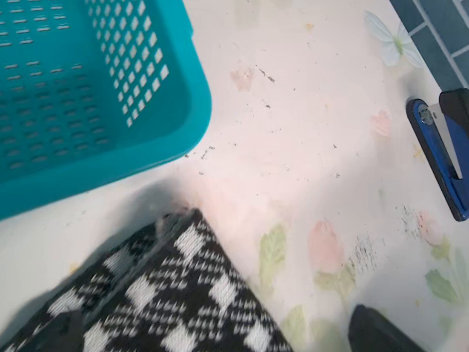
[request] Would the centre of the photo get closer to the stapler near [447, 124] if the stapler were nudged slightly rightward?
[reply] no
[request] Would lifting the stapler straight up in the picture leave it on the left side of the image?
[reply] no
